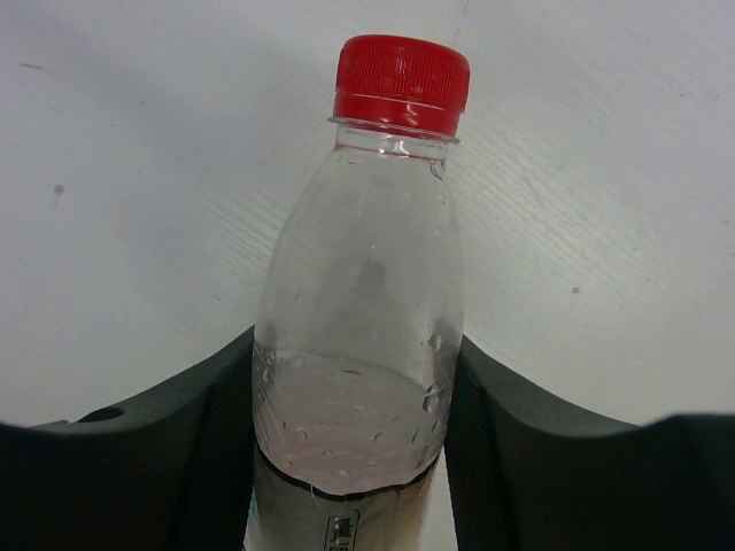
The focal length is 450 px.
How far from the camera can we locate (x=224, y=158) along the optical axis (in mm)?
181

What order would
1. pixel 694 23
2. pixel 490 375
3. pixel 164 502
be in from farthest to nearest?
pixel 694 23 → pixel 490 375 → pixel 164 502

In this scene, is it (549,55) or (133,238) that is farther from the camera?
(133,238)

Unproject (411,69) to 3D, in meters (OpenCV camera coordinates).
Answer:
(0.008, -0.046, 0.099)

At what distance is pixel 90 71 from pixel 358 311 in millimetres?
161

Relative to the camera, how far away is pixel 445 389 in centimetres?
11.0

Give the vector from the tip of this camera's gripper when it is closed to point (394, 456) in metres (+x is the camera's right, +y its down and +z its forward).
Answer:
(0.013, 0.016, -0.045)

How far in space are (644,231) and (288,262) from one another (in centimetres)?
15.1

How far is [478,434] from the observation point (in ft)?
0.281

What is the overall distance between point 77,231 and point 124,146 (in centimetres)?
4.3

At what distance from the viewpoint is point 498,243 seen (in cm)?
18.4

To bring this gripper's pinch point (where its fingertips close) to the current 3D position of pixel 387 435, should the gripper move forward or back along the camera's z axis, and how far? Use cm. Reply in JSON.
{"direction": "back", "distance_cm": 4.7}

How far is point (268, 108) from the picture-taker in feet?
0.579

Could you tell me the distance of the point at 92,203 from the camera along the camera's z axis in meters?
0.188

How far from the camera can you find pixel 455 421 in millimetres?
110

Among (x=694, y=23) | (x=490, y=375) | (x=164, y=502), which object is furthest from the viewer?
(x=694, y=23)

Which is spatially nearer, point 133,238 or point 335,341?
point 335,341

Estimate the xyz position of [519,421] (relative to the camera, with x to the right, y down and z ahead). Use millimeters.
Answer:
(23, 23, 71)

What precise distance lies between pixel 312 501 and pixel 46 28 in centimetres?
20.1

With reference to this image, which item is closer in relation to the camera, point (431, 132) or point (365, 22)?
point (431, 132)

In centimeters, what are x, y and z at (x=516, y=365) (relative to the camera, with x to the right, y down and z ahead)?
(6.2, 3.8, 19.6)

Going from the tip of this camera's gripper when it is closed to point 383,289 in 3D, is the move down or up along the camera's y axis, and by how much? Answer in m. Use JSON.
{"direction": "up", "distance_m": 0.022}

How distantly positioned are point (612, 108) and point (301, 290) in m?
0.145

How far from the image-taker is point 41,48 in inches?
6.89

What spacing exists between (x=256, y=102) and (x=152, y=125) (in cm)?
4.4

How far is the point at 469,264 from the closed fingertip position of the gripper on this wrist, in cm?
6.8

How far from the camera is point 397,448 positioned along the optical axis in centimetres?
10.3
